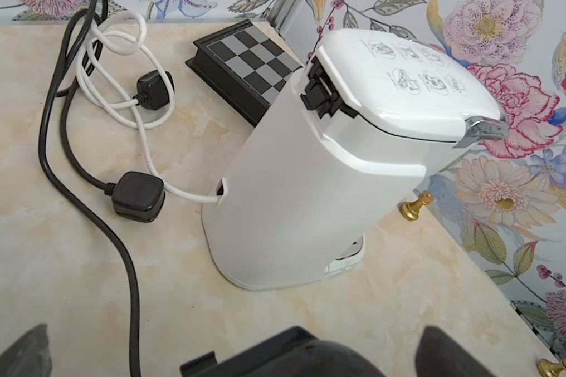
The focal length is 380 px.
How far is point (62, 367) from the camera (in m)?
0.27
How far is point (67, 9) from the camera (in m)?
0.53
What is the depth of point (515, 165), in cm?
57.8
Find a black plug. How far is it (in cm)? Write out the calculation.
Location: (138, 195)
Edges: (112, 189), (163, 203)
Span in the image = √((163 - 112)² + (203 - 189)²) = 53 px
Physical span ≈ 4.9 cm
Distance from the camera = focal length × physical span / span in the image = 380 × 4.9 / 53 = 35.1 cm
